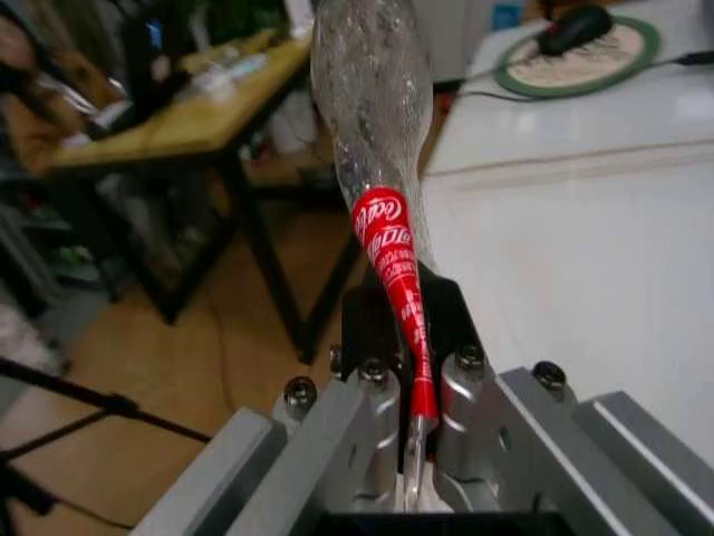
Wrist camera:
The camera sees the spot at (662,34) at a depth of 19.8 in.
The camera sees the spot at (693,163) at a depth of 13.5 in.
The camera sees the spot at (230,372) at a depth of 58.6 in.
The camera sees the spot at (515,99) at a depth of 20.4 in.
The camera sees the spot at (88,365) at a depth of 71.0 in.
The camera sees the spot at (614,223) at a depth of 13.0 in.
